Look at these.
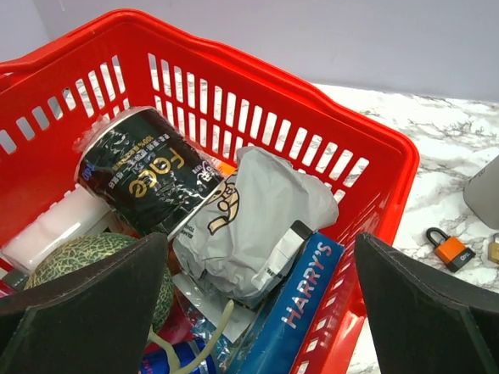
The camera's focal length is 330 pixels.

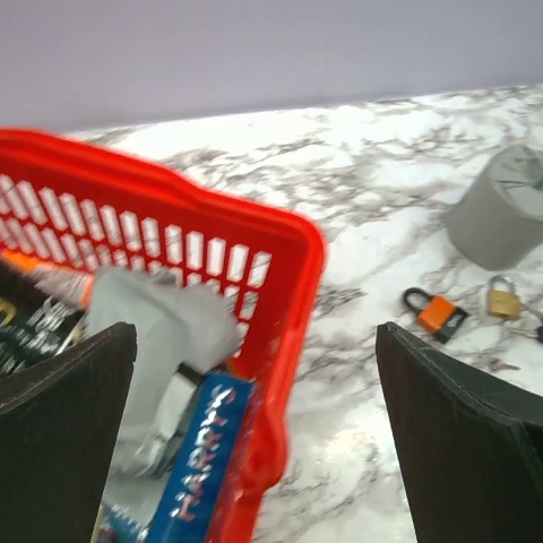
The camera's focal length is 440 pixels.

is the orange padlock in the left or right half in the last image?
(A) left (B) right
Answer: B
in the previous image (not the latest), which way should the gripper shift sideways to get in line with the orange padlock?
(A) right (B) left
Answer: A
